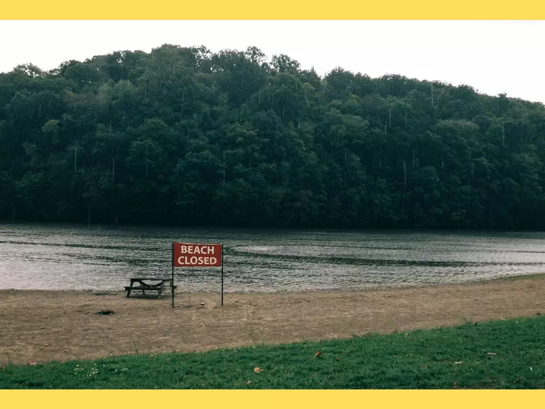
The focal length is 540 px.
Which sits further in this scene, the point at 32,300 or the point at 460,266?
the point at 460,266

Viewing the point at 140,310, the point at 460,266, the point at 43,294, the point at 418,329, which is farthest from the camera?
the point at 460,266

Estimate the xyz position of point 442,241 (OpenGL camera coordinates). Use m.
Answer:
(19.53, -4.24, -61.39)

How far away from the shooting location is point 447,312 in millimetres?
17139

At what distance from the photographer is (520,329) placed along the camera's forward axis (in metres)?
12.0

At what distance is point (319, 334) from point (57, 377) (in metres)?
6.56

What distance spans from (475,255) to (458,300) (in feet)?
81.3

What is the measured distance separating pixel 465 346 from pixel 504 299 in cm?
1049

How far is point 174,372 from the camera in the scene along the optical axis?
9.34m

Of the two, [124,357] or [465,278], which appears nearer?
[124,357]

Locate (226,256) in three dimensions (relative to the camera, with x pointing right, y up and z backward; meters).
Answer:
(-3.22, -3.67, -37.94)

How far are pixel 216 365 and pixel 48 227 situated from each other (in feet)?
218

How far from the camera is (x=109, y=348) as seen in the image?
12.2 m

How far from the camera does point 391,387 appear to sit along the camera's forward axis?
844 centimetres

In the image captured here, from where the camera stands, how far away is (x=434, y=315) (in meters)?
16.5

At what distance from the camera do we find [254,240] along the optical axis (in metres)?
55.2

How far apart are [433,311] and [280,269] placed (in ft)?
45.9

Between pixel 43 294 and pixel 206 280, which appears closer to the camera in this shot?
pixel 43 294

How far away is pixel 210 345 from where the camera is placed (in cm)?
1247

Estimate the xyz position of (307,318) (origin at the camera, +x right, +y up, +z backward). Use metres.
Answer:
(1.04, -3.38, -15.90)

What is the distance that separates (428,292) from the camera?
2226 cm

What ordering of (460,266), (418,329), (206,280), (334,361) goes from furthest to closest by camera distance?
(460,266)
(206,280)
(418,329)
(334,361)

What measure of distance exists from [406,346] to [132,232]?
55432 millimetres
